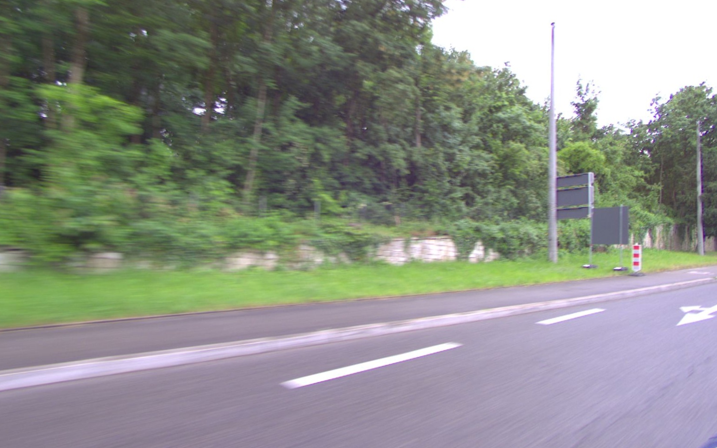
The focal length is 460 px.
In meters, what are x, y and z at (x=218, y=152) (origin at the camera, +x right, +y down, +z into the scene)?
(-4.71, -2.33, 15.24)

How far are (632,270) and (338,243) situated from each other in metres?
13.4

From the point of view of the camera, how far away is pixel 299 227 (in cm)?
1425

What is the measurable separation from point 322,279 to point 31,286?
6.22 m

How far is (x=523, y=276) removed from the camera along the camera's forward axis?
15170mm

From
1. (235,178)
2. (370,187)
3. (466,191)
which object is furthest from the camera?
(466,191)

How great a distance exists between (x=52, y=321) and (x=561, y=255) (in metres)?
23.8

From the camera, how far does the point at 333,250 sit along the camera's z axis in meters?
14.9

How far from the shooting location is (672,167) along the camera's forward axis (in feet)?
164

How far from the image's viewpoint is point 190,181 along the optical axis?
1547cm

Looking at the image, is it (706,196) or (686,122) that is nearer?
(706,196)

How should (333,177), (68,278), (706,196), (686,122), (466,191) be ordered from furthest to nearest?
1. (686,122)
2. (706,196)
3. (466,191)
4. (333,177)
5. (68,278)

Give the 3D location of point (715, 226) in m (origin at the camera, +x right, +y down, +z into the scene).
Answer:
(30.43, 0.20, 41.36)

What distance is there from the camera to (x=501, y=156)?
27.0m

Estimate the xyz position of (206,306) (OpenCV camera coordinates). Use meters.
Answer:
(-2.85, 1.48, 8.41)

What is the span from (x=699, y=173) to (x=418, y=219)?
3744cm

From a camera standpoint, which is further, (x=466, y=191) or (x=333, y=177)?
(x=466, y=191)

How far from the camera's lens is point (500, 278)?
47.5 ft

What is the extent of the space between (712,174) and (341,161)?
38325 millimetres

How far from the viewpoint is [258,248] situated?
1297cm

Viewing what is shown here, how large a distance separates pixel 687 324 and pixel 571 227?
19.3 metres

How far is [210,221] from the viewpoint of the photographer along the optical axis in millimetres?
12649

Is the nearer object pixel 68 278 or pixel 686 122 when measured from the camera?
pixel 68 278
